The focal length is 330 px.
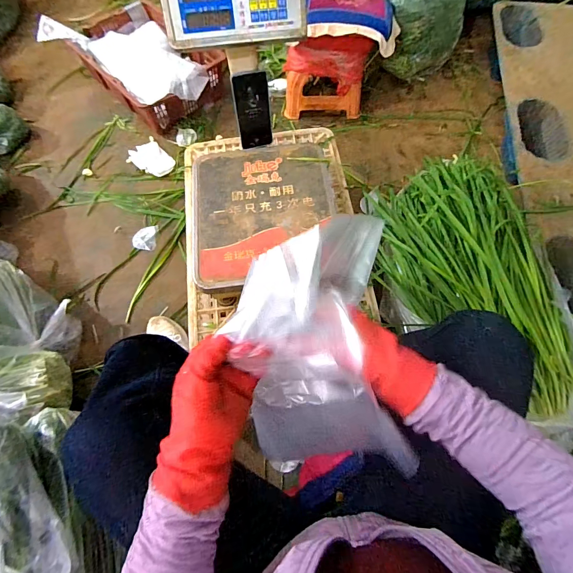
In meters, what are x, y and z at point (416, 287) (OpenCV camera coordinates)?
(0.250, 0.002, 0.645)

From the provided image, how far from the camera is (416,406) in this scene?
0.336m

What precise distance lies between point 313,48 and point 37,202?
3.023ft

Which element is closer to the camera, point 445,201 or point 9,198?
point 445,201

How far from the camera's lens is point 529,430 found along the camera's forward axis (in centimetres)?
30.9

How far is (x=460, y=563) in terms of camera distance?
0.223 meters

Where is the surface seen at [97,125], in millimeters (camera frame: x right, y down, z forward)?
(-630, -536, 1111)

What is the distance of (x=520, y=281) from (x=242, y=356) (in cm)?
53.7

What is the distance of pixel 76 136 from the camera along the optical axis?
3.614 ft

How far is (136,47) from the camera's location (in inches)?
42.39

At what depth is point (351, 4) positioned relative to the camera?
894 mm

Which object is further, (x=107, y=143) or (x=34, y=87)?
(x=34, y=87)

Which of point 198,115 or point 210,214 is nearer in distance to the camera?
point 210,214

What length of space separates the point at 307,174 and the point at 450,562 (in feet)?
2.132

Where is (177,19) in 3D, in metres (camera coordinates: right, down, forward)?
(-0.182, -0.446, 0.557)

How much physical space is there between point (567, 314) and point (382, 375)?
0.470 meters

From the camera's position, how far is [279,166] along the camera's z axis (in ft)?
2.386

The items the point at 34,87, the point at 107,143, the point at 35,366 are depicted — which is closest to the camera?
the point at 35,366

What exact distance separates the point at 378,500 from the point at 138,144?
1140mm

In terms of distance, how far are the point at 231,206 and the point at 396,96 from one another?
2.608 feet

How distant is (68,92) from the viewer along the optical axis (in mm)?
1184

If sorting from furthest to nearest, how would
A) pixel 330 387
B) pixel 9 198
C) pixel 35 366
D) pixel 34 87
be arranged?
pixel 34 87 > pixel 9 198 > pixel 35 366 > pixel 330 387

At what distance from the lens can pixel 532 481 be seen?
290mm
